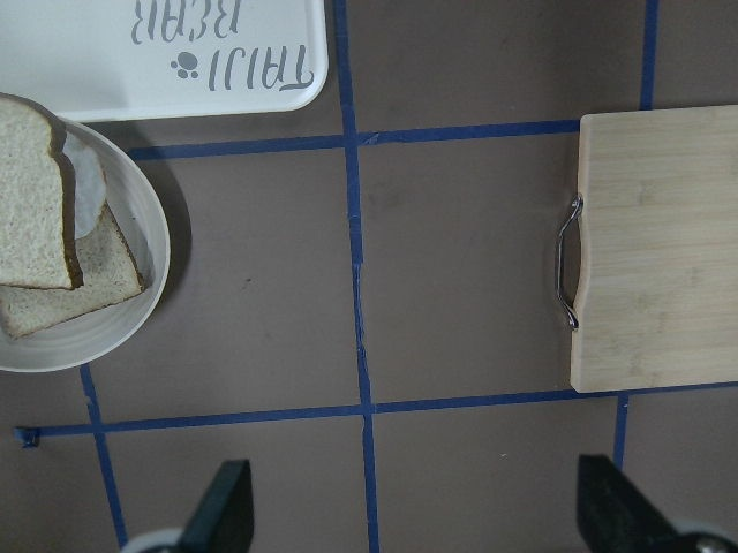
Question: How much lateral travel brings the tool tip in line with the bread near (37, 173), in inches?
Answer: It comes to 9.2 inches left.

Question: How much lateral travel brings the tool tip in line with the plate near (83, 339), in inches?
Answer: It comes to 9.9 inches left.

Question: Along the tool's pointing axis, how far past the tip is the plate near (83, 339), in inches?
Answer: That'd be 11.1 inches.

Question: Along the gripper's pointing direction, how far is the fingertip plane from the bread near (37, 173), in inches?
Answer: About 8.0 inches, forward only.

